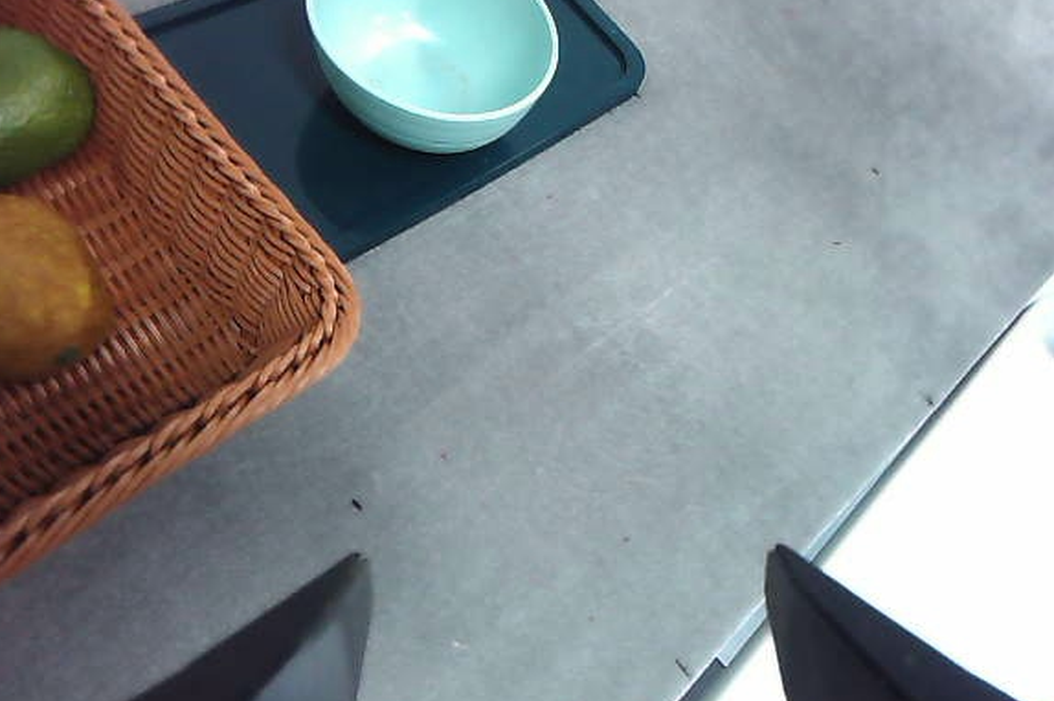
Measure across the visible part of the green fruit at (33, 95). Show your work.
True size ≈ 5.6 cm
Opposite edges: (33, 33), (33, 175)
Size in the image = 175 - 33 = 142 px
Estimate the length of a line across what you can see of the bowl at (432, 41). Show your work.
True size ≈ 12.1 cm
Opposite edges: (313, 43), (559, 43)
Size in the image = 559 - 313 = 246 px
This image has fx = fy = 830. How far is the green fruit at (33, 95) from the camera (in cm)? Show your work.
Distance from the camera = focal length · true size / size in the image = 830 · 5.6 / 142 = 32.7 cm
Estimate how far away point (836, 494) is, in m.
0.43
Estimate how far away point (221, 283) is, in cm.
35.7
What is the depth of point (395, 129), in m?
0.40
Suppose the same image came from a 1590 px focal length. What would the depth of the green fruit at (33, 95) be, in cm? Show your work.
Distance from the camera = focal length · true size / size in the image = 1590 · 5.6 / 142 = 62.7 cm
